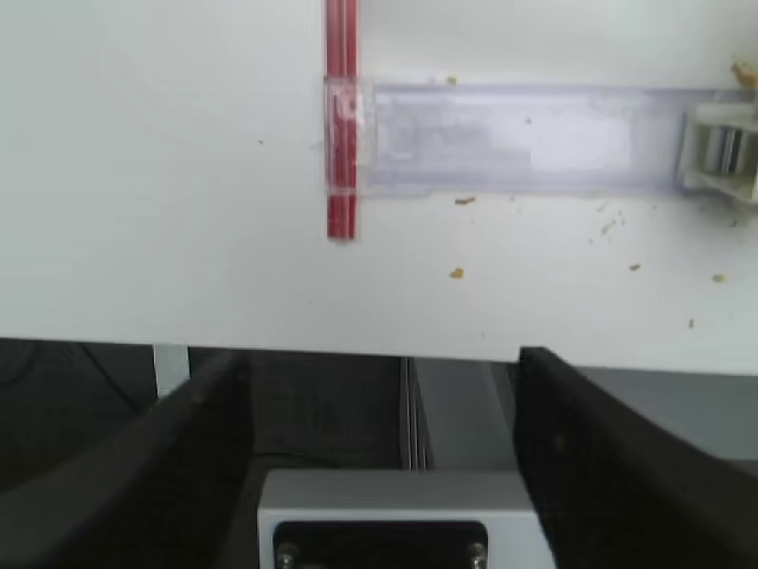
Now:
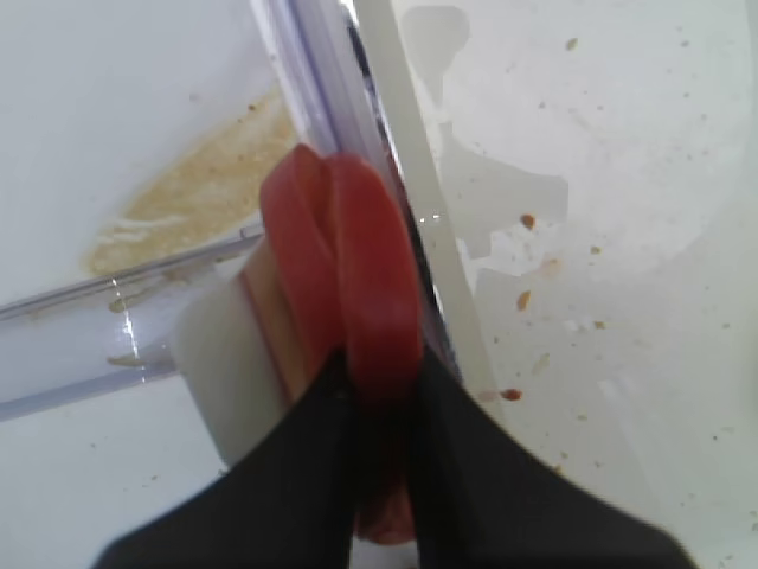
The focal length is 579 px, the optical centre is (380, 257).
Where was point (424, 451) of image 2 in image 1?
on the gripper
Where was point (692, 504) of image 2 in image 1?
out of view
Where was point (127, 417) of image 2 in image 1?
out of view
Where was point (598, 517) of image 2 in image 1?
on the gripper
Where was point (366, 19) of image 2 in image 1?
out of view
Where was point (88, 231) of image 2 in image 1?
out of view
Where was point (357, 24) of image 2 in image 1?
out of view
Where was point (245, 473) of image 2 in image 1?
on the gripper
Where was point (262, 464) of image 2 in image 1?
on the gripper
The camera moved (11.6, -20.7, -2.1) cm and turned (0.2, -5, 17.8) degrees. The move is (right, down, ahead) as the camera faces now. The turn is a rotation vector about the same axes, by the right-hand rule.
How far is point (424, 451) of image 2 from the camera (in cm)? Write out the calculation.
Same point in image 1: it moves with the camera, so can't triangulate
Depth by eye ≈ 9.1 cm
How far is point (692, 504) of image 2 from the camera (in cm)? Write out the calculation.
Same point in image 1: out of view, so can't triangulate
Depth by eye ≈ 18.8 cm
